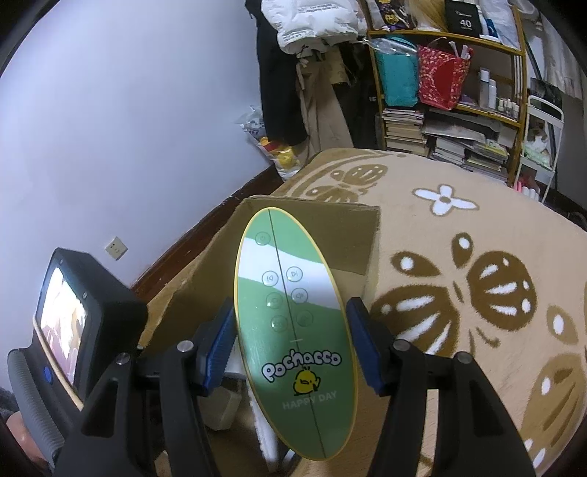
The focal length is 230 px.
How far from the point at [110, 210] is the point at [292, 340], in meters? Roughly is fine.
1.04 meters.
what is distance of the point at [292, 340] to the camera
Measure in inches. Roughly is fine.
4 inches.
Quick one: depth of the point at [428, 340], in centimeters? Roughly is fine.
19 centimeters.
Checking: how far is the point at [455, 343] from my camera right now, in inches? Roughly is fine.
7 inches.
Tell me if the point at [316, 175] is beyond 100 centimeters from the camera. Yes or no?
No.
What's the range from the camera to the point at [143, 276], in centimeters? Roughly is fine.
95 centimeters.
